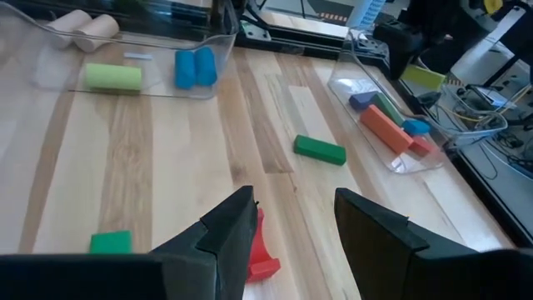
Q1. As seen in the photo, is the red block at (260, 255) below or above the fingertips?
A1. below

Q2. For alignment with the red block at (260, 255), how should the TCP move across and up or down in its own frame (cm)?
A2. left: 2.1 cm / down: 12.8 cm

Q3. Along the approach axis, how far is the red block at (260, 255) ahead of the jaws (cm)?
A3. 11.1 cm

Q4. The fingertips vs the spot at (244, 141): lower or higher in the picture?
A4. lower

